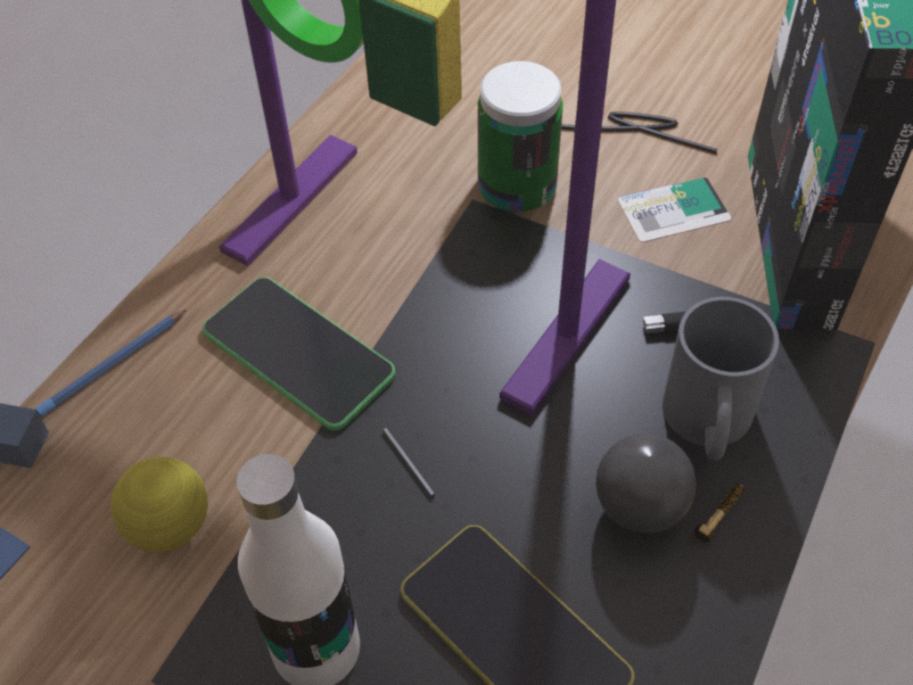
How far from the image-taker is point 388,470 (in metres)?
0.872

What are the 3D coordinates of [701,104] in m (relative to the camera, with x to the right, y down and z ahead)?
(0.232, -0.225, 1.101)

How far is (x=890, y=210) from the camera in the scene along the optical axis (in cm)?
101.8

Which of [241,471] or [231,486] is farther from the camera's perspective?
[231,486]

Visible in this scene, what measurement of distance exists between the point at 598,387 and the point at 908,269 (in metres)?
0.293

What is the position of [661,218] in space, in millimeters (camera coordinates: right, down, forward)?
(179, -109, 1016)

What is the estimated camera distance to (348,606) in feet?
2.378

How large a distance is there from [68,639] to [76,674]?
0.087ft

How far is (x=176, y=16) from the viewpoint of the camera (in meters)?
2.623

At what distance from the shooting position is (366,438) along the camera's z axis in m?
0.889

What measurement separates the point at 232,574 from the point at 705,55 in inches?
26.80

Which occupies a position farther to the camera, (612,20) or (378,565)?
(378,565)

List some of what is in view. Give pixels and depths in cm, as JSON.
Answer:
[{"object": "ball", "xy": [159, 504], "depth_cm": 78.9}]

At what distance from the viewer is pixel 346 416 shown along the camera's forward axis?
35.09 inches

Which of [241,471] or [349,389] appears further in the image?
[349,389]

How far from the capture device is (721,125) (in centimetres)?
108.4

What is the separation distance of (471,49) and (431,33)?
43.8cm

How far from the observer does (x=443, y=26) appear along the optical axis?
736 mm
